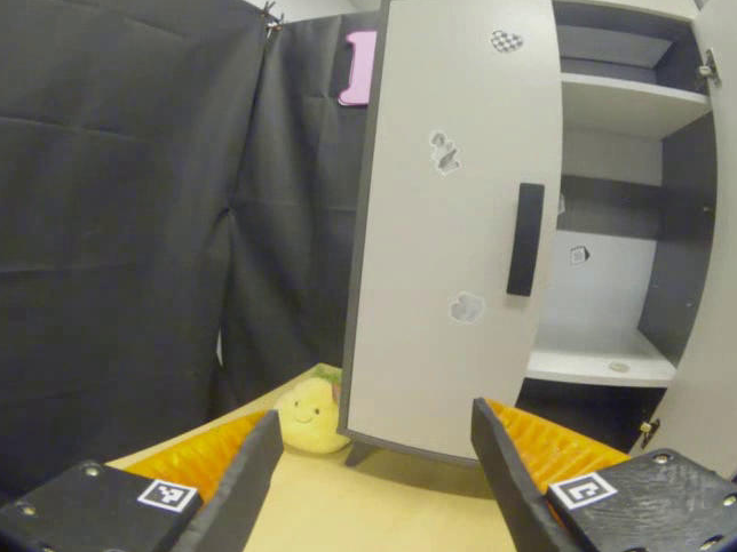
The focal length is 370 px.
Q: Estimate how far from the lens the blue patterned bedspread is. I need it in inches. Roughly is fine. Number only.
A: not in the image
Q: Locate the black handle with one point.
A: x=524, y=239
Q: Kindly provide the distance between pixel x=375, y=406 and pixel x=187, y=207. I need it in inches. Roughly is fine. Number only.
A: 35
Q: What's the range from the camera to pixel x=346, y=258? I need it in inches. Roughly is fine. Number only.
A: 44
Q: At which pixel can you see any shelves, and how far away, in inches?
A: x=625, y=100, 15 inches
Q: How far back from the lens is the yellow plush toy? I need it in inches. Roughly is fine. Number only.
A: 28
